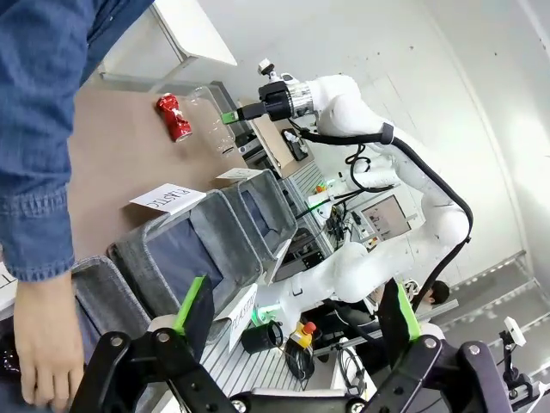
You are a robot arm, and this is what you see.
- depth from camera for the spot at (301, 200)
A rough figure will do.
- It's about 209 cm away.
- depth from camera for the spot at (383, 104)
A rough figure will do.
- It's about 296 cm away.
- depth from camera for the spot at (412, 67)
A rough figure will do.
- It's about 274 cm away.
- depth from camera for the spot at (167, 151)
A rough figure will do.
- It's about 79 cm away.
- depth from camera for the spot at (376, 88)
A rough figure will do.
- It's about 293 cm away.
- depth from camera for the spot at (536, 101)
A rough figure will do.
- It's about 177 cm away.
